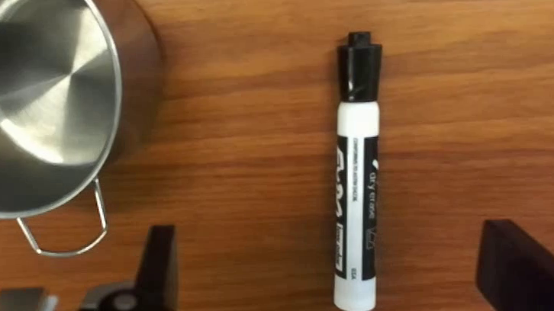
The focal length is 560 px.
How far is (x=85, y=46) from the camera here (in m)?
0.261

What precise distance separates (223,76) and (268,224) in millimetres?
77

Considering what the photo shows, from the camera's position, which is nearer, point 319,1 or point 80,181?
point 80,181

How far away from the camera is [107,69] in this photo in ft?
0.866

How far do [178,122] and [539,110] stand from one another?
0.168 m

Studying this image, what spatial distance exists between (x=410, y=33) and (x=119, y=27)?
0.131m

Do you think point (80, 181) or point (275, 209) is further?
point (275, 209)

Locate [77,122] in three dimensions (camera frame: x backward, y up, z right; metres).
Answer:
(-0.263, 0.016, -0.096)

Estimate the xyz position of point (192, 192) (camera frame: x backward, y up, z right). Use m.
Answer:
(-0.281, -0.019, -0.043)

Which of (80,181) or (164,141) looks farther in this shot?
(164,141)

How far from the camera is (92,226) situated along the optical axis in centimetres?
28.5

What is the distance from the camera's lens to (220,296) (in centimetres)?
29.2

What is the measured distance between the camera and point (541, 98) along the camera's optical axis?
0.265 metres

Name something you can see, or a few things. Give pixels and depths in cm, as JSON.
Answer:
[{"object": "marker", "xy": [358, 192], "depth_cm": 26.1}, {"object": "silver pot", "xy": [136, 65], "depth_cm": 21.7}]

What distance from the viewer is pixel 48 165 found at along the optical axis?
251 millimetres

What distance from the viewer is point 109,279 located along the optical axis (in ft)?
0.943

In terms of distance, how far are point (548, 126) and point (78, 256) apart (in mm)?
238

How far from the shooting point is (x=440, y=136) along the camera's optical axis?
270mm
